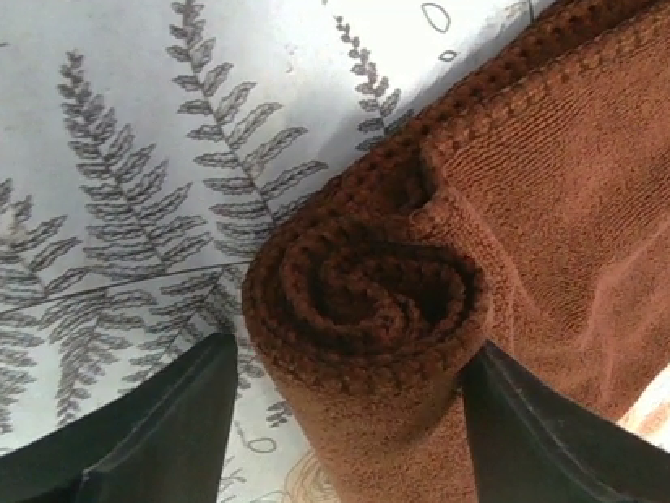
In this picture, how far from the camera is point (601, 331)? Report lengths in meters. 0.201 meters
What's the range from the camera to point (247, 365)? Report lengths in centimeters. 15.8 centimeters
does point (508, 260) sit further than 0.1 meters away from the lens Yes
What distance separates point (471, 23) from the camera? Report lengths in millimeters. 141 millimeters
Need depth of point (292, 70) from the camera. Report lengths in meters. 0.125 meters
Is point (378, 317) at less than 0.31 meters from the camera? Yes
